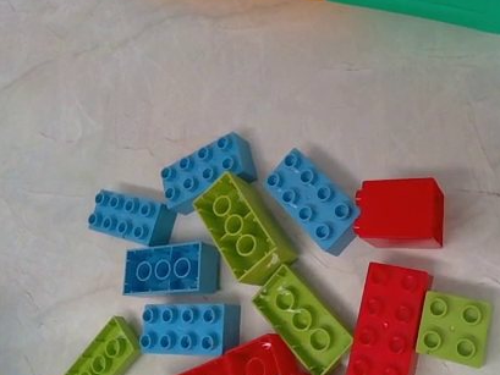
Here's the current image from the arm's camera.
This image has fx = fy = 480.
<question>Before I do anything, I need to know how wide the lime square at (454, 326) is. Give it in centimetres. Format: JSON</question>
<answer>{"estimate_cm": 3.2}</answer>
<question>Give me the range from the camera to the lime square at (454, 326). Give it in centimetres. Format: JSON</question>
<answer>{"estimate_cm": 23.5}</answer>
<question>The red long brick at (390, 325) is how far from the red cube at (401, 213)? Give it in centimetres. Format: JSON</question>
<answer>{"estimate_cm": 5.9}</answer>
